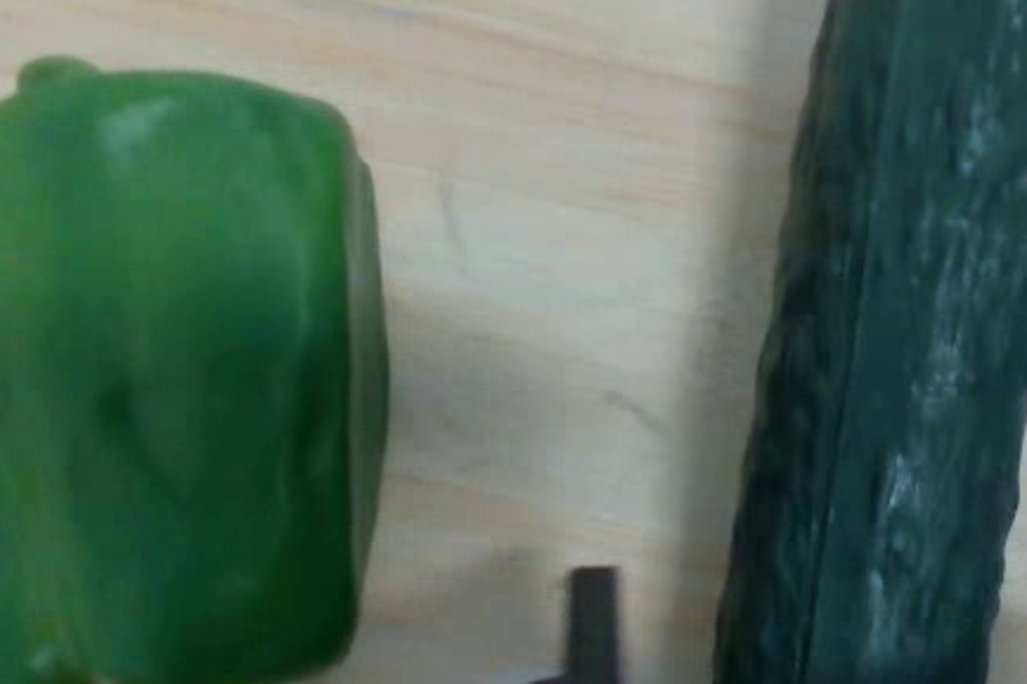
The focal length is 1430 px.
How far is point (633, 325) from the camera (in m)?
0.23
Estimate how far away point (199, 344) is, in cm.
16.6
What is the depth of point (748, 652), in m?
0.20
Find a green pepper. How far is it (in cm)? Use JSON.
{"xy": [117, 346], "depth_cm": 16.6}
